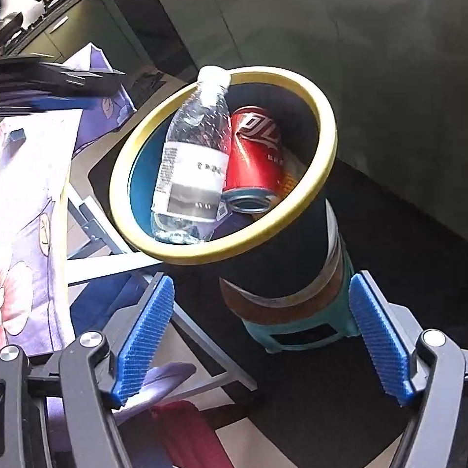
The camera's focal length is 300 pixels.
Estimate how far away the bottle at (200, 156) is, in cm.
28.7
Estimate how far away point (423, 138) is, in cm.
56.0
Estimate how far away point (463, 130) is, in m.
0.448
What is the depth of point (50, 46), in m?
1.347
